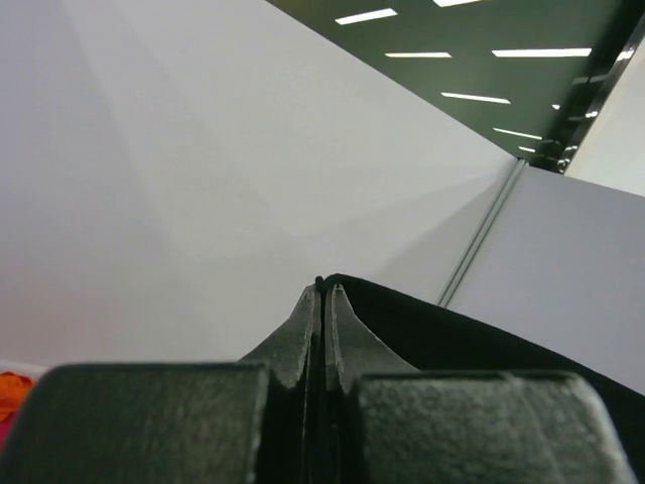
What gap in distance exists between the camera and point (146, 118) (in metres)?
0.730

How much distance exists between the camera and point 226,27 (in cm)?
72.9

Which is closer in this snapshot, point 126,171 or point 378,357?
point 378,357

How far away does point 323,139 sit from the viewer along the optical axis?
2.907 ft

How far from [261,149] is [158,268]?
1.104ft

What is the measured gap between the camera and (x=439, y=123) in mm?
997

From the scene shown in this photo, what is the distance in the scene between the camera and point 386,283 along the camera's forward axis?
1.122 metres

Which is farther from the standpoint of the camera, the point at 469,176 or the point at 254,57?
the point at 469,176

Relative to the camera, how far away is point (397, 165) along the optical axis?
0.992 meters

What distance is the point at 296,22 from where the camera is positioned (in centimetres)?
77.5

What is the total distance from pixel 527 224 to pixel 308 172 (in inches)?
25.00

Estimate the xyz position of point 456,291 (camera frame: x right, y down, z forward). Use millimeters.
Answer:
(395, 149, 1218)

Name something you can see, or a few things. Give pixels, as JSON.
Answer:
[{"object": "cloth", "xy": [474, 338]}]

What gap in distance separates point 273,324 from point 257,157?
427 mm

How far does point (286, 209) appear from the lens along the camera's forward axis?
91.2 cm

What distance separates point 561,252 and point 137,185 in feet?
3.289

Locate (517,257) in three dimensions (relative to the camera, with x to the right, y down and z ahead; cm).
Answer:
(52.5, 3.8, 109.0)

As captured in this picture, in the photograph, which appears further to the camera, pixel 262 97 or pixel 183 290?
pixel 183 290
